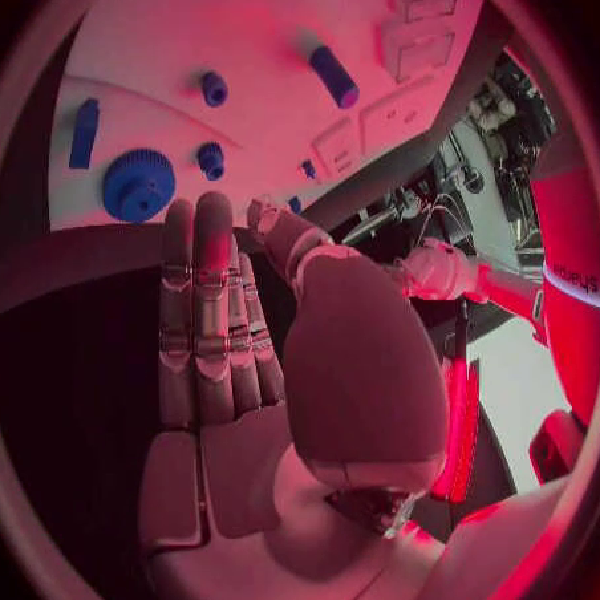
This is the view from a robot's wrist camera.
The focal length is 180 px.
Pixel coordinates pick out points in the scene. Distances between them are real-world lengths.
Going straight from the point at <359, 189> to the point at <304, 98> covers 354 millimeters.
The 3D distance between the point at <222, 134> and the point at <157, 215> comes to 99 millimeters.
distance from the point at <380, 154> to the point at <308, 169> is roughly 173 millimeters
The depth at the point at <222, 134> is 114 millimeters.
The camera is separated from the point at <359, 189> by 422 millimeters.
